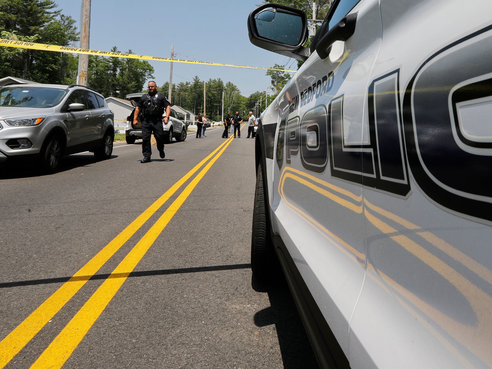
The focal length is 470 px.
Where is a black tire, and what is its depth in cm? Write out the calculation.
Location: (262, 235)
Edges: (258, 166), (265, 282)
Span in pixels = √((265 - 258)² + (282 - 166)²) = 116 px
Actual span ≈ 72.0 cm
Distance from the camera = focal length · actual span / span in pixels = 470 · 72.0 / 116 = 291.7 cm
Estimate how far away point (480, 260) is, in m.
1.63
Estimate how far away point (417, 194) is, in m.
1.73
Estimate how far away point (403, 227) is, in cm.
176.4
